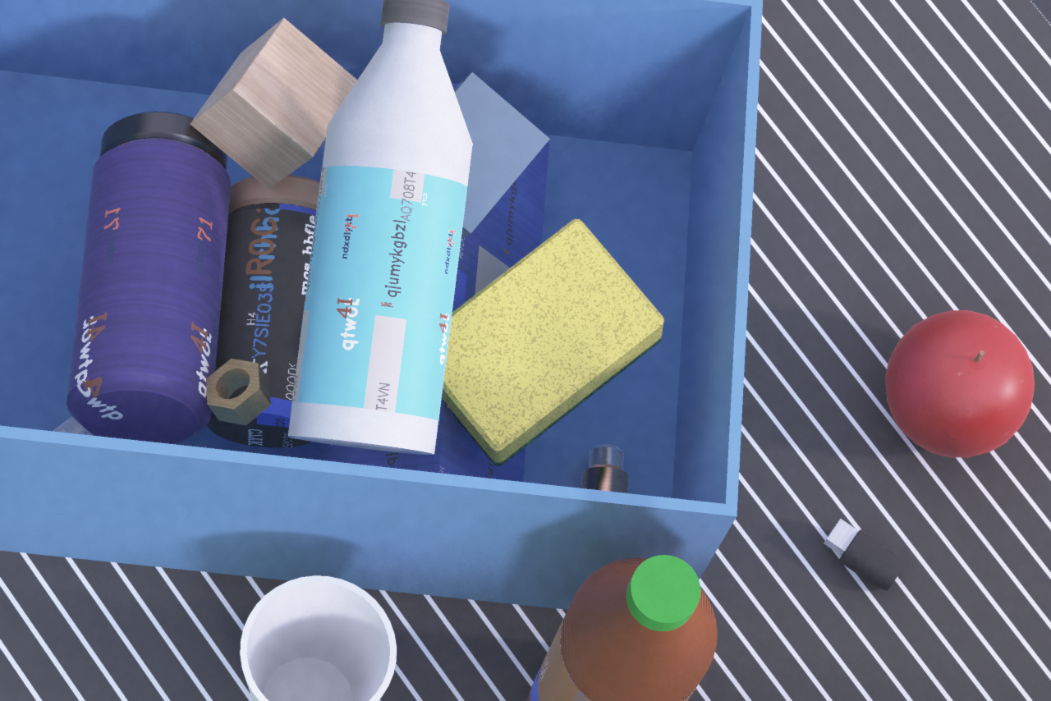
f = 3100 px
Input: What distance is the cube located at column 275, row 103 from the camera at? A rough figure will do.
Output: 1.4 metres or so.
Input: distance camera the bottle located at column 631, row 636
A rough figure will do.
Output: It's 1.3 metres away.
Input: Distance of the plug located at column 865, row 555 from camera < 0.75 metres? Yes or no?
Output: No.
